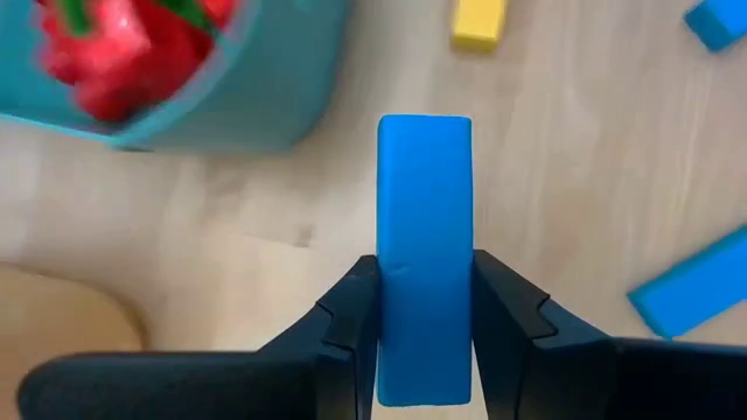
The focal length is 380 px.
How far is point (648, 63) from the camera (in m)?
0.190
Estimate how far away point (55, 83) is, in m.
0.234
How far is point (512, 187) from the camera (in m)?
0.199
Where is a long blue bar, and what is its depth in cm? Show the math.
Position in the image: (426, 250)
Endpoints: (378, 260), (472, 260)
Apparent size = 472 - 378 = 94 px
Actual size ≈ 2.3 cm
Depth = focal length * actual size / apparent size = 380 * 2.3 / 94 = 9.3 cm
